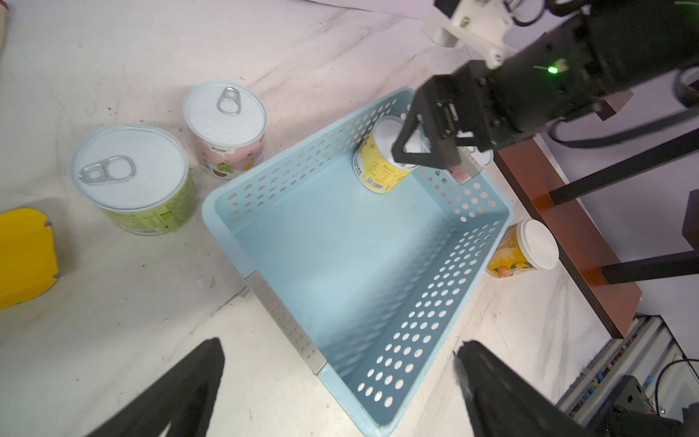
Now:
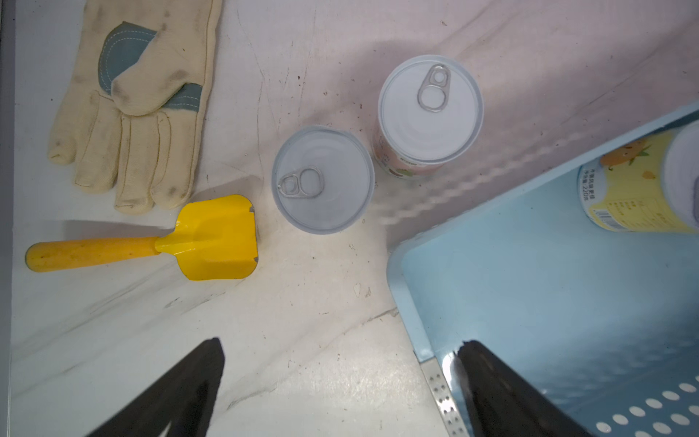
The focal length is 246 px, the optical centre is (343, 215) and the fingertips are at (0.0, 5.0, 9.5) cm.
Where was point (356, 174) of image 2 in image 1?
[168, 157]
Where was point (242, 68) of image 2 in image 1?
[33, 100]
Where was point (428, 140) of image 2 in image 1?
[231, 133]
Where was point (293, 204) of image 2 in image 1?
[101, 190]
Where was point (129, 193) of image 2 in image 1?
out of view
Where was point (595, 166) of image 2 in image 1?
[356, 154]
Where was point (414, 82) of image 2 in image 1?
[213, 97]
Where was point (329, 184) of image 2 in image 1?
[141, 168]
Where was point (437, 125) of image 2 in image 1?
[237, 123]
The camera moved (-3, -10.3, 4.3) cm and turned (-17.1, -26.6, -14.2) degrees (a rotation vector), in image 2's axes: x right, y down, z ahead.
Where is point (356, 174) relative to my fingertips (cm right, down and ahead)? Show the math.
Same point in image 1: (168, 157)
Lens distortion: small
With the camera's turn undone = (168, 157) rotated by (17.1, 26.6, 14.2) degrees = (319, 62)
Parallax in y = 62 − 174 = -112 px
Pixels from centre = 62 − 215 = -153 px
Depth = (focal length × move down − pixels from centre × move ahead) ÷ parallax = (246 × (-10.3) − (-153) × 4.3) ÷ (-112) = (-2533.8 − (-657.9)) ÷ (-112) = -1875.9 ÷ (-112) = 16.7 cm
Right of the camera ≈ 0.8 cm
Down from the camera ≈ -2.6 cm
From the fingertips = (right, down, depth) − fingertips = (0.8, -2.6, 16.7) − (0.0, 5.0, 9.5) = (0.8, -7.6, 7.2) cm
Would the fingertips close on that exact spot? no
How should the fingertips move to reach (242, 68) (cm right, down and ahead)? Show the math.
Same point in image 1: (33, 100)
Lens distortion: small
With the camera's turn undone = (33, 100) rotated by (17.1, 26.6, 14.2) degrees = (232, 3)
Parallax in y = 3 − 68 = -65 px
Pixels from centre = 3 − 215 = -212 px
Depth = (focal length × move down − pixels from centre × move ahead) ÷ parallax = (246 × (-10.3) − (-212) × 4.3) ÷ (-65) = (-2533.8 − (-911.6)) ÷ (-65) = -1622.2 ÷ (-65) = 25.0 cm
Right of the camera ≈ -10.3 cm
Down from the camera ≈ -14.0 cm
From the fingertips = (right, down, depth) − fingertips = (-10.3, -14.0, 25.0) − (0.0, 5.0, 9.5) = (-10.3, -19.0, 15.5) cm
Would the fingertips close on that exact spot? no
